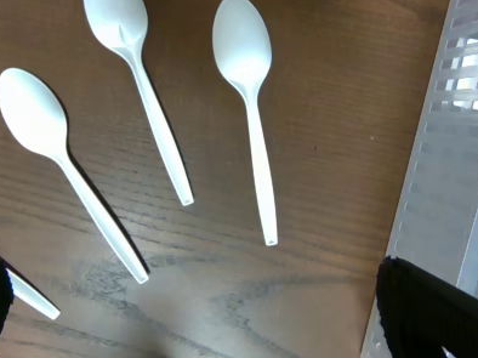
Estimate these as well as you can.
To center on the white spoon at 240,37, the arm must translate right.
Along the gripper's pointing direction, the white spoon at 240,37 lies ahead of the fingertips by 186 millimeters.
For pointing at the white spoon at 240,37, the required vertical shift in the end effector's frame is up.
